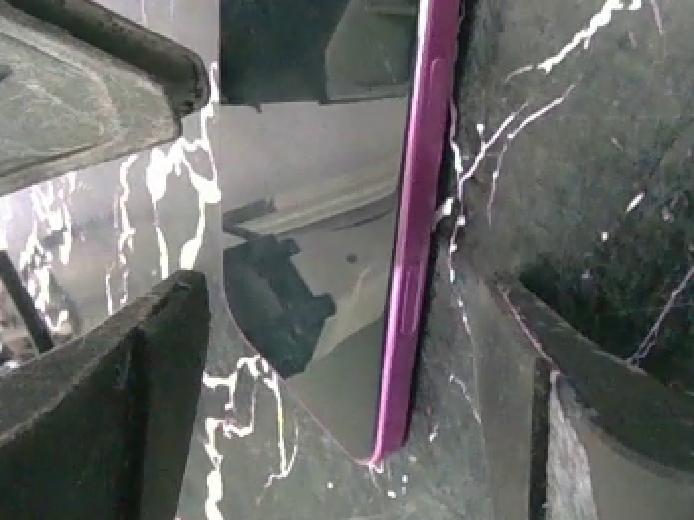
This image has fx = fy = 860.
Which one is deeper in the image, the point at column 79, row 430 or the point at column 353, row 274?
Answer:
The point at column 353, row 274
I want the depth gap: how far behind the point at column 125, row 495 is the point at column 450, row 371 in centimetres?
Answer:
7.1 cm
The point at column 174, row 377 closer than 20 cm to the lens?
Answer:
Yes
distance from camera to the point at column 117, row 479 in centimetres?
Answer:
9.7 cm
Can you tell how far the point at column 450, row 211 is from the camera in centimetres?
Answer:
15.7 cm
